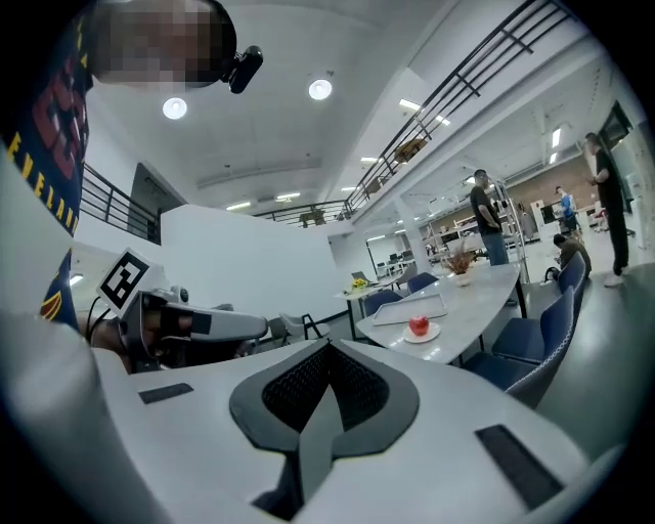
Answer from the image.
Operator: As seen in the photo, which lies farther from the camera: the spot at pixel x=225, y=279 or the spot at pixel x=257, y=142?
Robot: The spot at pixel x=257, y=142.
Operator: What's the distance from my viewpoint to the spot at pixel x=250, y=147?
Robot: About 4.11 meters.
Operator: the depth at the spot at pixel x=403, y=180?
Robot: About 2.97 meters.
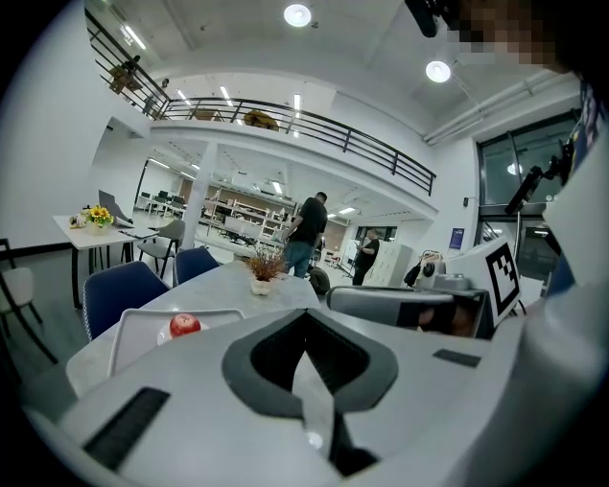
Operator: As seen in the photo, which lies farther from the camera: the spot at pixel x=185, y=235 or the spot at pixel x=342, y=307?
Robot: The spot at pixel x=185, y=235.
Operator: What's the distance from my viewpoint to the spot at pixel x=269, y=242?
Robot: About 2.69 meters.
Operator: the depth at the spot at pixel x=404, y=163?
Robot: About 2.81 meters.
